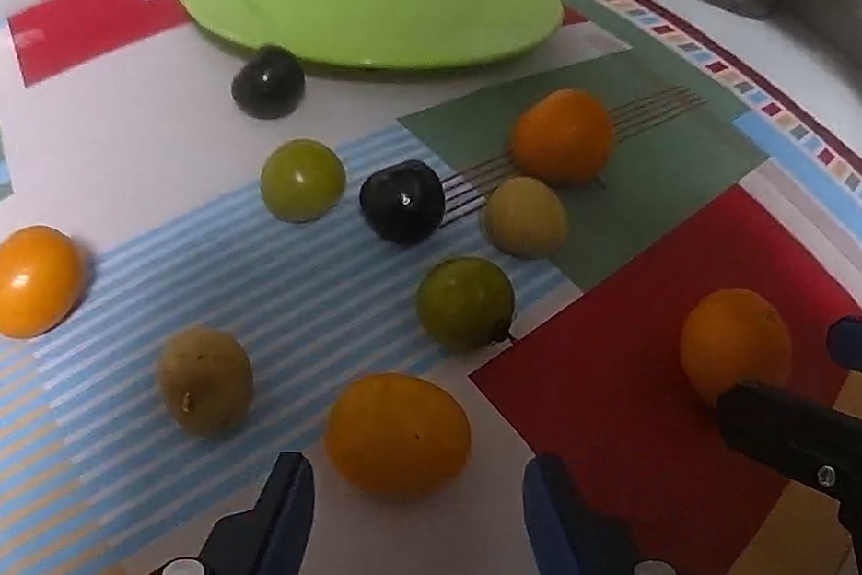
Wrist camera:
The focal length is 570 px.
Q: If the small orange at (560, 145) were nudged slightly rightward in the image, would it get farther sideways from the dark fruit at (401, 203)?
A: yes
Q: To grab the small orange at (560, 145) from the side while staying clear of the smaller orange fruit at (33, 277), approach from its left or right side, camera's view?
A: right
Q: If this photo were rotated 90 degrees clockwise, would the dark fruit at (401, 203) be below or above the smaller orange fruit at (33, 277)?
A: below
